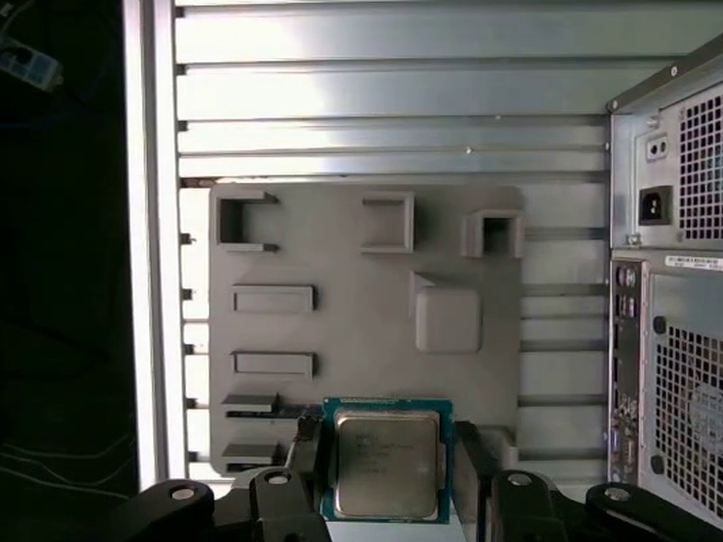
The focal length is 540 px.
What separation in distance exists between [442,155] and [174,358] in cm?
24.1

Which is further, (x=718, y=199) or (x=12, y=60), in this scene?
(x=12, y=60)

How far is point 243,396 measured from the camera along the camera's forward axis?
37.5 centimetres

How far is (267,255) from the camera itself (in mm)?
378

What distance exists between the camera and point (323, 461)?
14.3 cm

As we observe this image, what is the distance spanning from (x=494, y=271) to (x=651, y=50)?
187mm

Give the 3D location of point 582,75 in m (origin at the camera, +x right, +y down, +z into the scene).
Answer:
(0.154, -0.136, 0.370)

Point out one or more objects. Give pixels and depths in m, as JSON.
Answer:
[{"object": "cpu", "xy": [385, 462], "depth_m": 0.155}, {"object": "grey holder tray", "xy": [341, 275], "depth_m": 0.376}]

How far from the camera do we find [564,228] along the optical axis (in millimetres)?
376

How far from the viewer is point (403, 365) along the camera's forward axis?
37.9 cm

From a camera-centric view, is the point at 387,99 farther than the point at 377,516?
Yes

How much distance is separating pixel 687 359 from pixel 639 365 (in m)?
0.049

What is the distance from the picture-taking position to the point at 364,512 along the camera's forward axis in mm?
156

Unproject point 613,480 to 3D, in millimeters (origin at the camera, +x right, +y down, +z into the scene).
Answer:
(172, 143, 362)

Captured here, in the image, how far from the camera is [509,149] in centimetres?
37.5

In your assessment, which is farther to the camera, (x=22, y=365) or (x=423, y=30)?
(x=22, y=365)

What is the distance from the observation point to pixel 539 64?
1.216 ft

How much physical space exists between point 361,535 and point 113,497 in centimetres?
111.9
